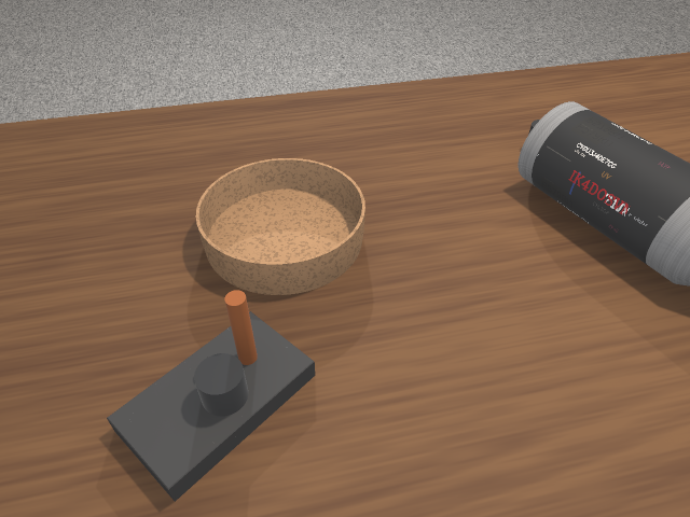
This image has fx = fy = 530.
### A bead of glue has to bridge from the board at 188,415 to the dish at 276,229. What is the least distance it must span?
2.6 cm

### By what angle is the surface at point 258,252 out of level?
0 deg

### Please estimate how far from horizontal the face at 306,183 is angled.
86 deg

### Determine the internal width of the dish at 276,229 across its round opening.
11.6 cm

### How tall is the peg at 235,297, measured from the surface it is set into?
5.2 cm

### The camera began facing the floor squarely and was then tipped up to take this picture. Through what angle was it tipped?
46 deg

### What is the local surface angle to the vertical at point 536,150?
18 deg

